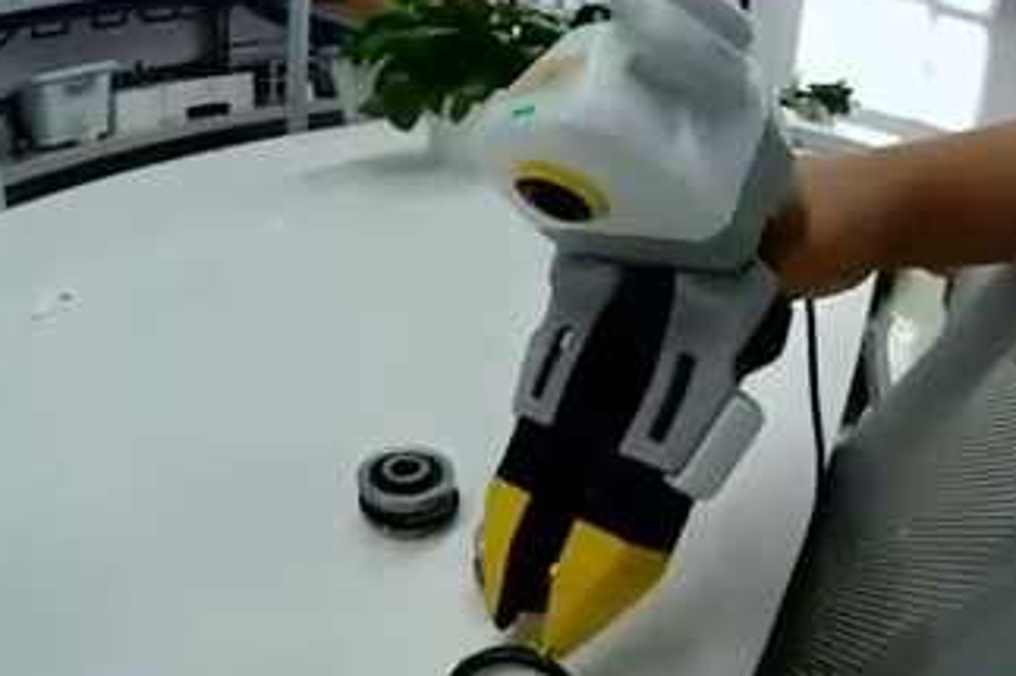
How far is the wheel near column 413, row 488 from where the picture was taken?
The depth is 26.6 centimetres.
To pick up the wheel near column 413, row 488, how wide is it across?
I'd say 4.2 centimetres.
